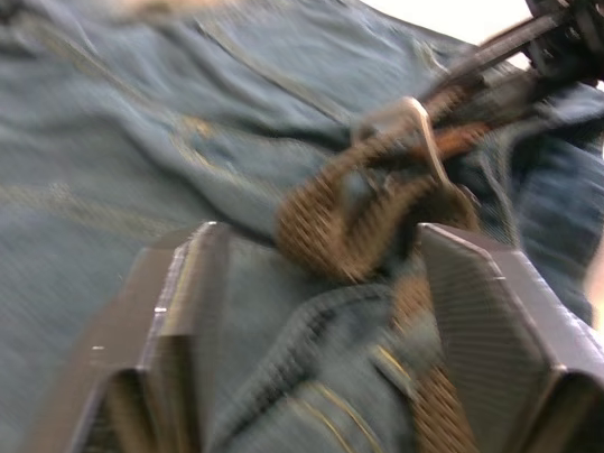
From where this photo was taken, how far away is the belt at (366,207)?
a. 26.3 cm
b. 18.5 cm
b
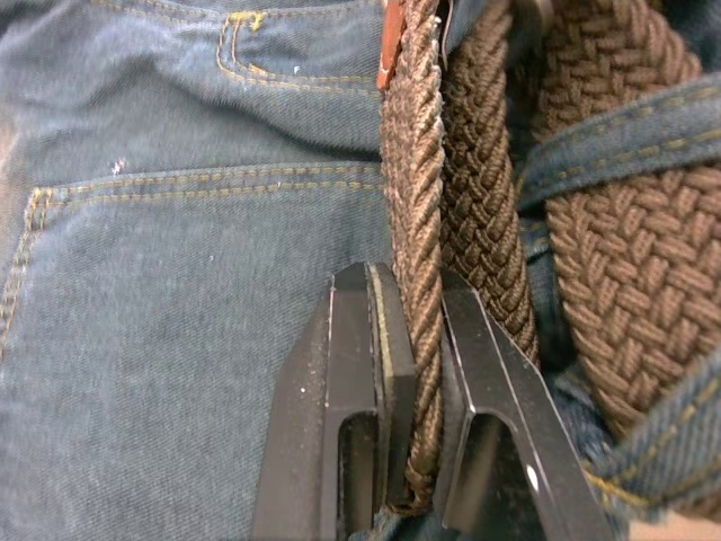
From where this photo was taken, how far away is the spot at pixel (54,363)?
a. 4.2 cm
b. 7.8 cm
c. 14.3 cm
c
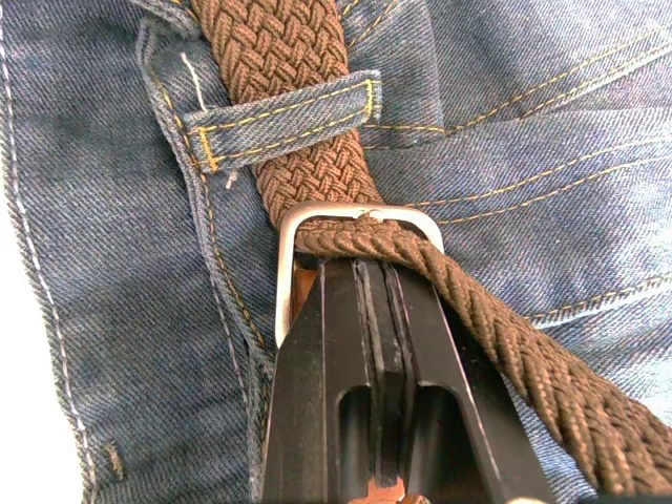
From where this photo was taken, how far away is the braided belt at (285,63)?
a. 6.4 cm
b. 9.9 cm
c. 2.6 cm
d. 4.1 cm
b
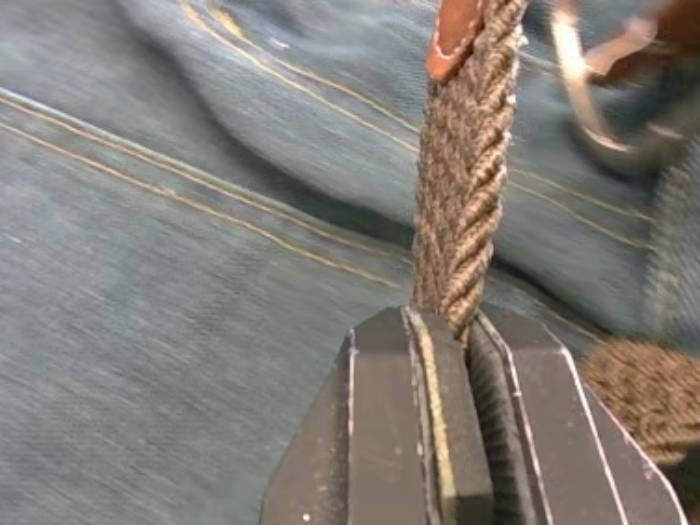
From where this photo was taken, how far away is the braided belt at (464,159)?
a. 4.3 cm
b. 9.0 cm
b
